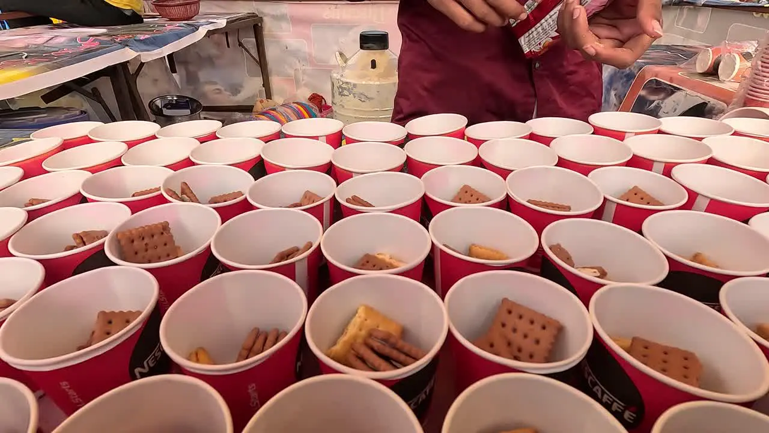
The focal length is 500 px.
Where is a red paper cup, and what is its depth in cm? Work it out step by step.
Pixel: (335, 407)
Endpoints: (254, 416), (408, 407)
Size in the image = √((408 − 254)² + (416 − 407)²) = 154 px
Actual size ≈ 6.6 cm
Distance from the camera = focal length × actual size ÷ size in the image = 500 × 6.6 ÷ 154 = 21.4 cm
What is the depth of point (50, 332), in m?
0.263
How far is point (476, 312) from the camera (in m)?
0.275
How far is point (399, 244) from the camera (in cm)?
32.4
